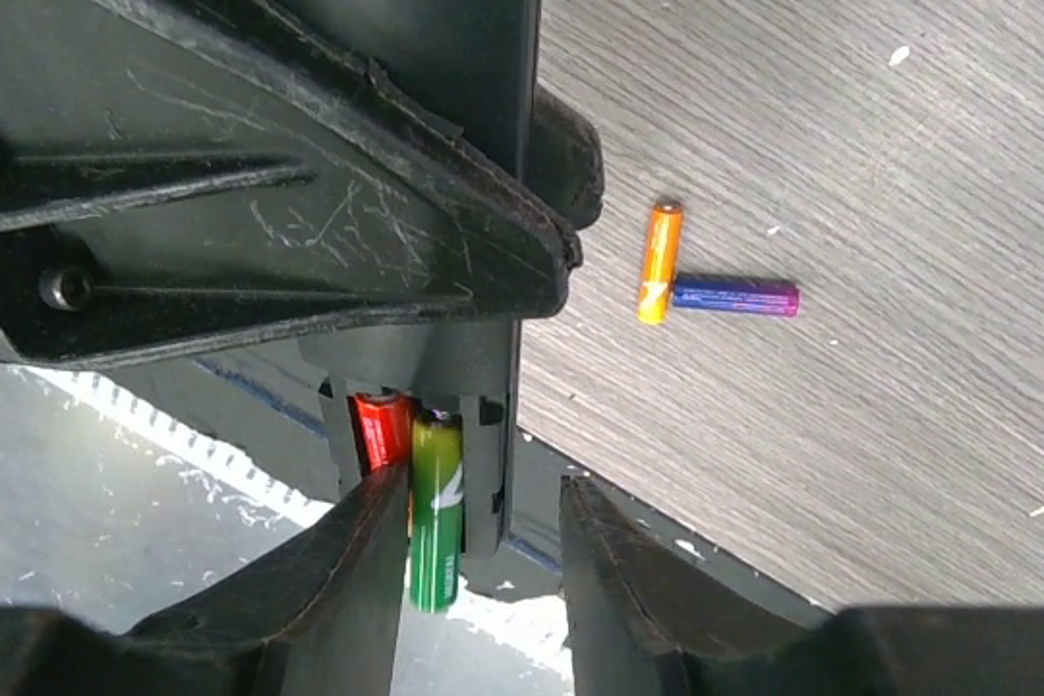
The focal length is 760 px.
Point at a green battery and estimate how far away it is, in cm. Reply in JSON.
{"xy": [435, 432], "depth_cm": 14.0}
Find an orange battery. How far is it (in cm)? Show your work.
Position in the image: (667, 215)
Opposite edges: (649, 324), (670, 202)
Size in pixels = sqrt((670 - 649)^2 + (324 - 202)^2) = 124 px
Actual size: about 4.4 cm
Distance = focal length * actual size / size in pixels = 760 * 4.4 / 124 = 27.0 cm
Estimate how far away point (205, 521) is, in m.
0.411
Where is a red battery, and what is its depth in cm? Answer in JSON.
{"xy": [383, 414], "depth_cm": 13.8}
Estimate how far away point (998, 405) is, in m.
0.271
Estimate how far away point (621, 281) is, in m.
0.280
